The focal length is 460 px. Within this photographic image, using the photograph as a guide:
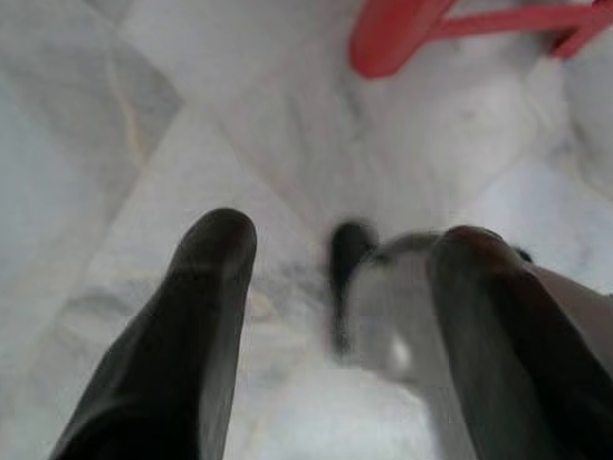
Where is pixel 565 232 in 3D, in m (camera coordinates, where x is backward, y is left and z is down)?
(-0.668, -0.383, 0.004)

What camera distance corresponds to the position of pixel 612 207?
67.2 cm

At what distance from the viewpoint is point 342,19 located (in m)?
0.628

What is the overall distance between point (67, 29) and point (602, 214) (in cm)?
80.4

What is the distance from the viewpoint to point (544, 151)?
25.96 inches

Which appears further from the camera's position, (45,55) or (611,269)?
(611,269)

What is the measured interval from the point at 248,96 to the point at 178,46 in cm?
11.7

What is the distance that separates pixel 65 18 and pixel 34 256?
12.81 inches

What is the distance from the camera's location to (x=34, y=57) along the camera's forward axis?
2.011ft

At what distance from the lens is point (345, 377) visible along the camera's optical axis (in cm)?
65.0

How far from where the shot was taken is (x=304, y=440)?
650 millimetres

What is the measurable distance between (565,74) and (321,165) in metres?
0.383

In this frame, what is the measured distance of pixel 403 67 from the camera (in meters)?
0.637

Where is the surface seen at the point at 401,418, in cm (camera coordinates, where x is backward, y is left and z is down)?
(-65.8, -13.7, 27.3)

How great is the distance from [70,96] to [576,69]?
2.352 feet

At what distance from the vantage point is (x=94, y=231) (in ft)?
2.051

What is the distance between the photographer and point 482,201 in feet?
2.151

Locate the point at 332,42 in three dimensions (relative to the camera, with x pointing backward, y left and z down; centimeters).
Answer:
(-62.9, -3.6, -25.8)

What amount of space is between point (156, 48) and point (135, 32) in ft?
0.116

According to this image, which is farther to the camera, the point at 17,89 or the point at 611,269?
the point at 611,269
